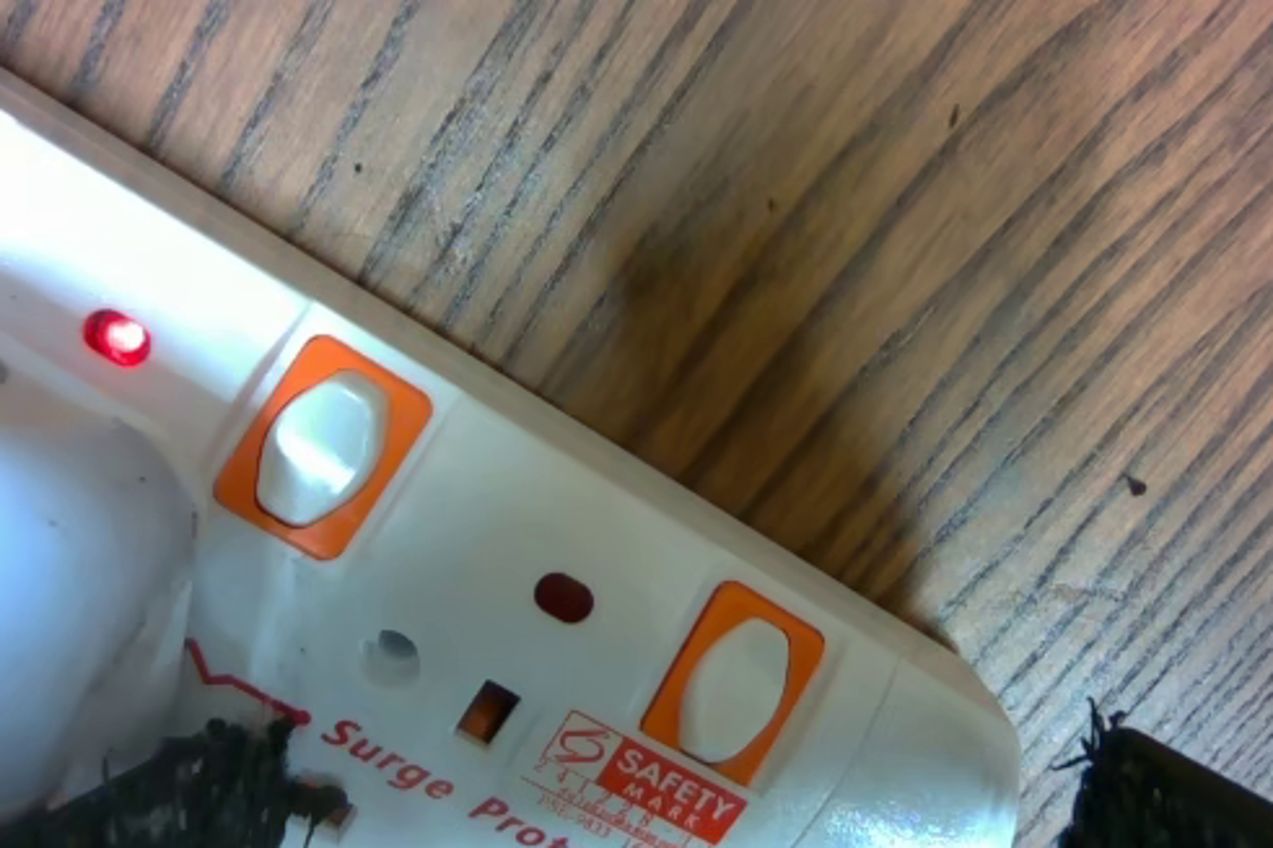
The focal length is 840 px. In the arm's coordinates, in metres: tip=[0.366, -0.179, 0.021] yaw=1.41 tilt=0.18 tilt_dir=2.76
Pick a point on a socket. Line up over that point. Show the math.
Socket: at (587, 701)
Going straight down, the gripper lands at: (679, 738)
Error right in the image ≈ -0.011 m
Error up in the image ≈ 0.005 m
Image right, in the arm's axes = (cos(yaw), sin(yaw)) = (cos(1.41), sin(1.41)) = (0.160, 0.987)
Image up, in the arm's axes = (-sin(yaw), cos(yaw)) = (-0.987, 0.160)
Move = error right × image right + error up × image up = -0.011 × (0.160, 0.987) + 0.005 × (-0.987, 0.160) = (-0.007, -0.010) m
New position = tip + move = (0.366, -0.179) + (-0.007, -0.010) = (0.359, -0.189) m
Distance to move = √((-0.007)² + (-0.010)²) = 0.012 m
Lined up before the move (within 0.02 m)? 0.012 < 0.02, so yes
